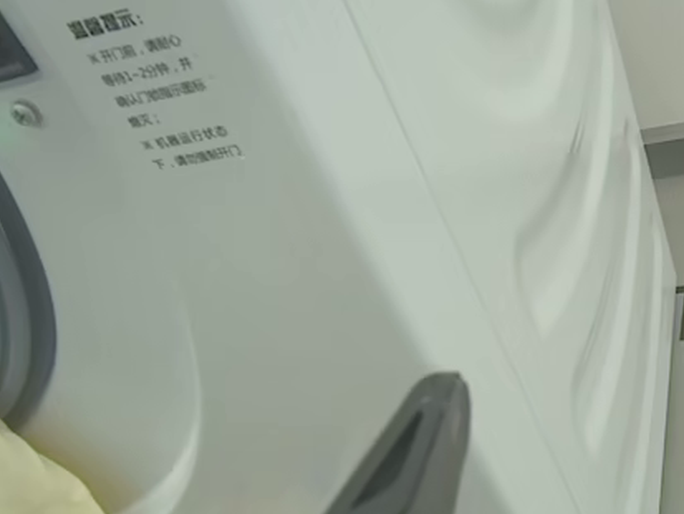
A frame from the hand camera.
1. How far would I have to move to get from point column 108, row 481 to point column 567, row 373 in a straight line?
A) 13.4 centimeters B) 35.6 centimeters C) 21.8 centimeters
C)
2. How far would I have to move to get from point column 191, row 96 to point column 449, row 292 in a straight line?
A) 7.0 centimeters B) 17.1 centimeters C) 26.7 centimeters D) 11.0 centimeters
D)
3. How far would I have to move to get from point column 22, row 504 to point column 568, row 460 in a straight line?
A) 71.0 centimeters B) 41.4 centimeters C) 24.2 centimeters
C)
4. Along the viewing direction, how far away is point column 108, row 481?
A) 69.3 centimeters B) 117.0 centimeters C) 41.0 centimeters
C)
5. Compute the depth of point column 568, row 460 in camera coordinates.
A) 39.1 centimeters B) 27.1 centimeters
A)
